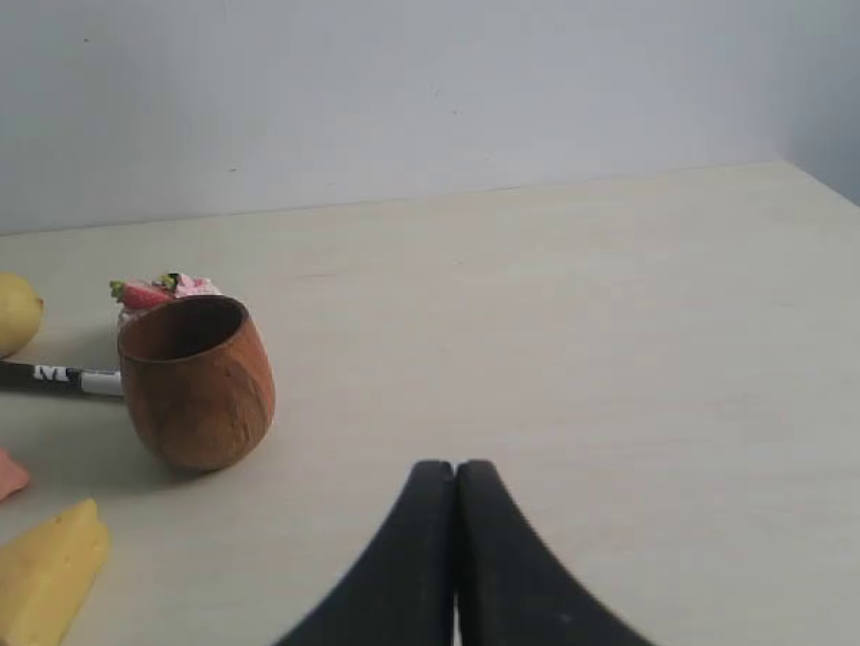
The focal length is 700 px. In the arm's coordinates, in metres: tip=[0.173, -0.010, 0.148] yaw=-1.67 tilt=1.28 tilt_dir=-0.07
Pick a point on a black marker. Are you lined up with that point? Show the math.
Black marker: pixel (99, 383)
Where the gripper would land if lowered straight down: below the picture
Error right in the picture ≈ -0.224 m
Error up in the picture ≈ 0.248 m
Picture right, in the arm's axes = (cos(yaw), sin(yaw)) = (cos(-1.67), sin(-1.67)) = (-0.099, -0.995)
Picture up, in the arm's axes = (-sin(yaw), cos(yaw)) = (0.995, -0.099)
Move = error right × picture right + error up × picture up = -0.224 × (-0.099, -0.995) + 0.248 × (0.995, -0.099) = (0.269, 0.198) m
New position = tip + move = (0.173, -0.010) + (0.269, 0.198) = (0.442, 0.188) m
Length of the move = √(0.269² + 0.198²) = 0.334 m
Lined up (within 0.02 m)? 0.334 ≥ 0.02, so no
